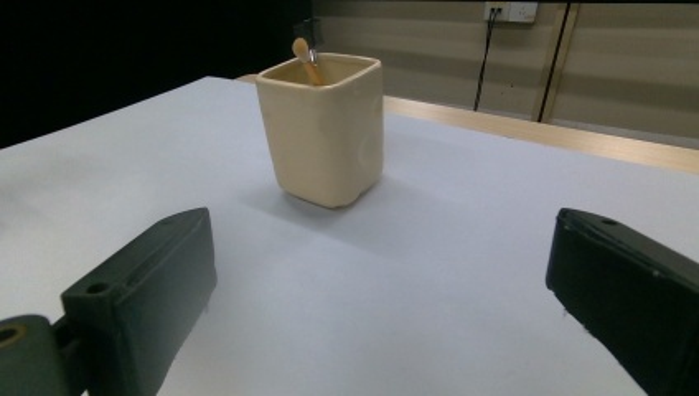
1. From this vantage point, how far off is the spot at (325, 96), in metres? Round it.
Looks like 0.25 m.
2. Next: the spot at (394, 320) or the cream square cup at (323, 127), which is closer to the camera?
Looks like the spot at (394, 320).
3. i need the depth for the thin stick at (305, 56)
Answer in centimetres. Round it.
Looks like 23 cm.
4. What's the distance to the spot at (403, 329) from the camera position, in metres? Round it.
0.22 m, roughly.
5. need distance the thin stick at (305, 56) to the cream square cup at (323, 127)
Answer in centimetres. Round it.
About 5 cm, straight-line.
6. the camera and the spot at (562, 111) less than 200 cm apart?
Yes
